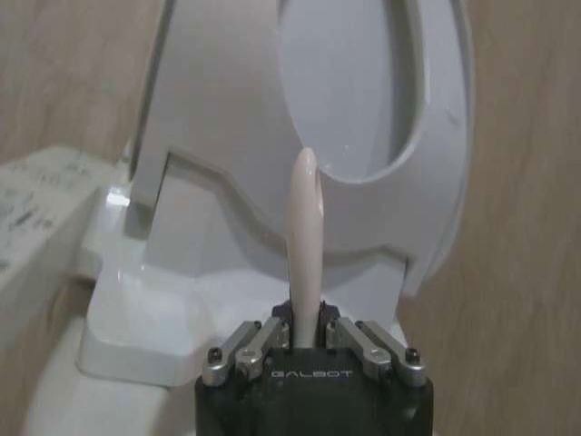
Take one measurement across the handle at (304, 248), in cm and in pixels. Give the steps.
True span ≈ 2.0 cm
Endpoints: (287, 248), (322, 248)
Span in pixels = 322 - 287 = 35 px
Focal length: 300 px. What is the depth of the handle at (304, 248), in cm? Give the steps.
Depth = focal length * true span / span in pixels = 300 * 2.0 / 35 = 17.1 cm
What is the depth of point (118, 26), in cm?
50.9
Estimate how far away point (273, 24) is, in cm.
27.1
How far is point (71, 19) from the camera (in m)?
0.481
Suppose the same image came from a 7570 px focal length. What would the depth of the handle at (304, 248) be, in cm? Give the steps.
Depth = focal length * true span / span in pixels = 7570 * 2.0 / 35 = 432.6 cm
